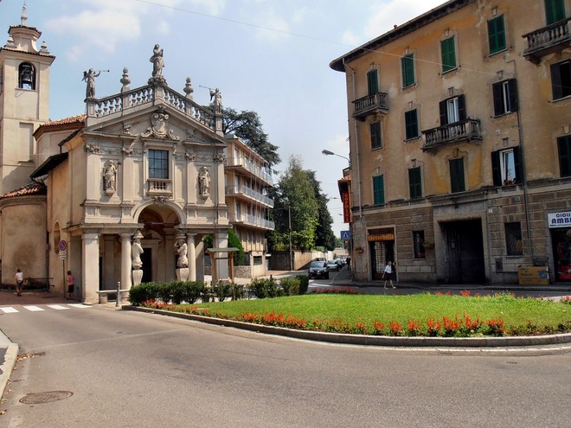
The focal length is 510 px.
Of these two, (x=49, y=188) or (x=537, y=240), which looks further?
(x=49, y=188)

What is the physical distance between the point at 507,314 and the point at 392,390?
6.38 metres

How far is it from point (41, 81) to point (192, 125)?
18.7 metres

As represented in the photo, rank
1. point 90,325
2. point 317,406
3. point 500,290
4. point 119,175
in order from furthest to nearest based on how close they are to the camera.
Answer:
1. point 119,175
2. point 500,290
3. point 90,325
4. point 317,406

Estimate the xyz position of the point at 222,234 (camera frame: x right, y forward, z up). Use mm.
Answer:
(-3979, 32600, -1306)

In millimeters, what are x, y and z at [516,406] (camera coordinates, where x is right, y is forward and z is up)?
(2801, 6361, -2341)

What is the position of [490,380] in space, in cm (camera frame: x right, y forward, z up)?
(304, 773, -245)

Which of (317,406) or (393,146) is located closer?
(317,406)

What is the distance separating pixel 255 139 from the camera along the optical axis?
65374 mm

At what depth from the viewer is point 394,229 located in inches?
1255

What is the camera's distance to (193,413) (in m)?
6.62

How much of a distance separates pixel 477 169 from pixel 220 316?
58.0 ft

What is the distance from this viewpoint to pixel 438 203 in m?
29.1

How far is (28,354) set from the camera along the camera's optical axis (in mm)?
12185

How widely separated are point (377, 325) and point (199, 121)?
24.4 m

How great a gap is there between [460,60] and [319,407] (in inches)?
1026

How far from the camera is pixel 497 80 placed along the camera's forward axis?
26.5 metres

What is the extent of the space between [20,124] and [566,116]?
39.3 meters

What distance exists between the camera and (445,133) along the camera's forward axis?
2828 centimetres

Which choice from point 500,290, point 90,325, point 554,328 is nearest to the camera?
point 554,328

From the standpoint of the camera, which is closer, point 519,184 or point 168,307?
point 168,307

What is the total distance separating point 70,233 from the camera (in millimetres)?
30817

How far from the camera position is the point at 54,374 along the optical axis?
9612 millimetres
